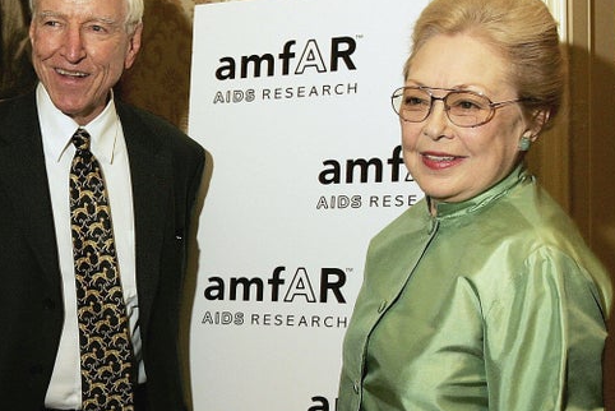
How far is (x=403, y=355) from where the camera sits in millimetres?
1221

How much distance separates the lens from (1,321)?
172 cm

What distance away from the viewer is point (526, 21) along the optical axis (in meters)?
1.20

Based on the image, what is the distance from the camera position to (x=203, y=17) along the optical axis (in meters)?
1.94

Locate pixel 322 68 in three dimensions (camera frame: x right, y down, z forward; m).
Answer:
(0.03, -0.29, 1.81)

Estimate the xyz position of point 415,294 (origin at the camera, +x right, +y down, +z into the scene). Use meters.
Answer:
(0.16, 0.13, 1.25)

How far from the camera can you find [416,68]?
126 centimetres

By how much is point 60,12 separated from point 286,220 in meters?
0.64

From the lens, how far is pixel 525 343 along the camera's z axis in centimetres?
110

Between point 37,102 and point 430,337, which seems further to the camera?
point 37,102

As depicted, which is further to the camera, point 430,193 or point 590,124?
point 590,124

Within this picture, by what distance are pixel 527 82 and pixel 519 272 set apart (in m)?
0.27

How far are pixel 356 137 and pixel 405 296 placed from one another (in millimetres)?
582

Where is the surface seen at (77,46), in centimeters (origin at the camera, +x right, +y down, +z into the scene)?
(-47, -32, 175)

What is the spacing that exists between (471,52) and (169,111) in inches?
54.6

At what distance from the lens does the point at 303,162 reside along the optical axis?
6.00 ft

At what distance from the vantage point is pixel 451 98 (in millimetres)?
1219

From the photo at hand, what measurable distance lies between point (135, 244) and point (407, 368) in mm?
804

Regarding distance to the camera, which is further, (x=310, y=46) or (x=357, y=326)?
(x=310, y=46)

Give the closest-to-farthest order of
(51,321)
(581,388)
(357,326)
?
(581,388) → (357,326) → (51,321)

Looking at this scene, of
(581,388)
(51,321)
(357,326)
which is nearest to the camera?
(581,388)

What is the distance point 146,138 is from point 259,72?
0.29 metres

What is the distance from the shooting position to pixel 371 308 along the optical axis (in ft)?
4.35
